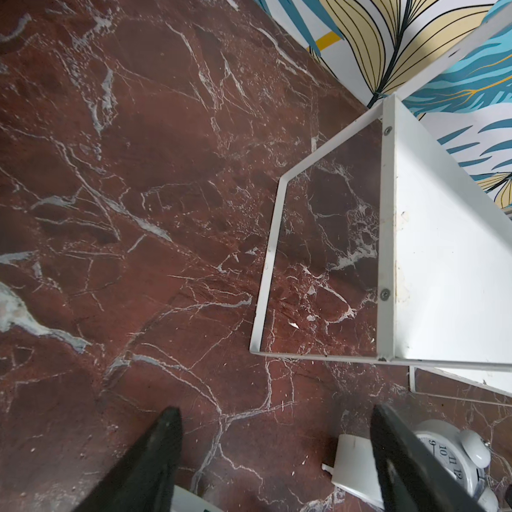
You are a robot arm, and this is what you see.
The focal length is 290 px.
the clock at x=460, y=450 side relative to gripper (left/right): Right
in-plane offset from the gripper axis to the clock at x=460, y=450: 21.0 cm to the right, then 24.6 cm down
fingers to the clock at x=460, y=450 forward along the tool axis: 13.4 cm
